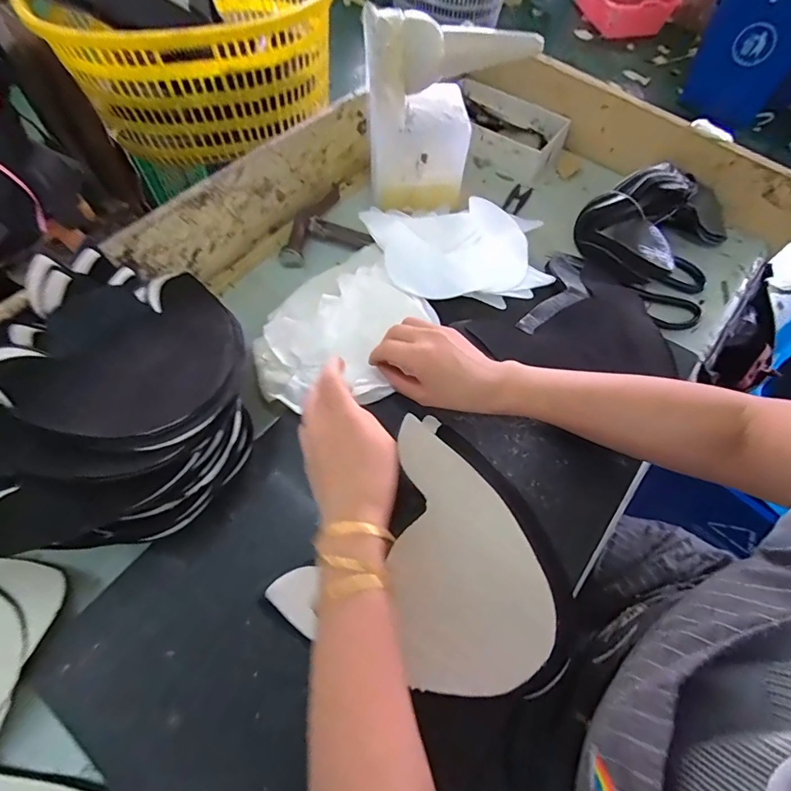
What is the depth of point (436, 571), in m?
0.364
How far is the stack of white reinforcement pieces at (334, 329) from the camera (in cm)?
48.9
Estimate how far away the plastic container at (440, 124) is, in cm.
53.8
